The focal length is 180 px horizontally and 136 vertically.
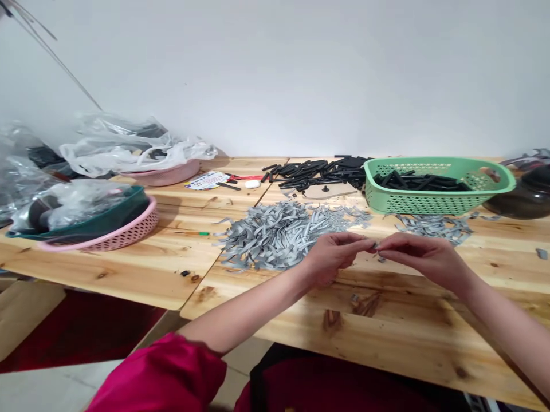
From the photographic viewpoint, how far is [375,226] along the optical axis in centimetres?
40.6

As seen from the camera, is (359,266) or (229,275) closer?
(359,266)

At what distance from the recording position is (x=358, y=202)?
0.485 metres

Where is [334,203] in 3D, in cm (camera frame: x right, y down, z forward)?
(17.4, -1.2, 50.1)

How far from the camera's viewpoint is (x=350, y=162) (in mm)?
668

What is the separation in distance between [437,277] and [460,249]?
21.1 cm

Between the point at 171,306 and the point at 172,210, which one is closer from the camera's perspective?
the point at 171,306

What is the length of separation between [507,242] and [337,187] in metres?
0.406

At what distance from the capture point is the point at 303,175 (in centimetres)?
64.2

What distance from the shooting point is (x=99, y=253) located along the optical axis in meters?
0.515

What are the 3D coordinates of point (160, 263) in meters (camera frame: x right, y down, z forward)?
(-0.253, 0.172, 0.437)

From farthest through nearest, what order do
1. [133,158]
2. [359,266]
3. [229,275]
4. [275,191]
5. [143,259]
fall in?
[133,158] > [275,191] > [143,259] > [229,275] > [359,266]

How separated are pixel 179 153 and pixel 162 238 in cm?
37.3

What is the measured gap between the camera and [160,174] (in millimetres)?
691

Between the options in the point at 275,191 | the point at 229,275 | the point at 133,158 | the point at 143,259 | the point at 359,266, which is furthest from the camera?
the point at 133,158

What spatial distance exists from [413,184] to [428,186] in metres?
0.033

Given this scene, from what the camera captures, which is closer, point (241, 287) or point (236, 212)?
point (241, 287)

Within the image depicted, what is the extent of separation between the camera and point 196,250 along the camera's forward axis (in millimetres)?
449

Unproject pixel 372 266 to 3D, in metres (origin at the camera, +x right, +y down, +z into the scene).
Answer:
(0.191, 0.156, 0.326)

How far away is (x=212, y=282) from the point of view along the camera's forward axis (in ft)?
1.231

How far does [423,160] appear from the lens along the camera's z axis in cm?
44.7

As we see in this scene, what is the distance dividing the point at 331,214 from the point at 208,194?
1.421 feet

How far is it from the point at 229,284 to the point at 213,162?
2.464ft
